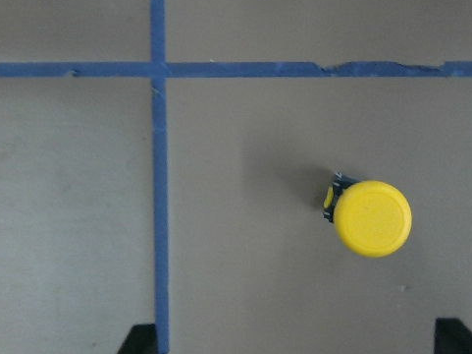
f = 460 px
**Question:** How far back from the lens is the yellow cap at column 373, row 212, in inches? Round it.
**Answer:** 9 in

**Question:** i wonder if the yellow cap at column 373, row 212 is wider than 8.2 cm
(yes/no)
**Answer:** No

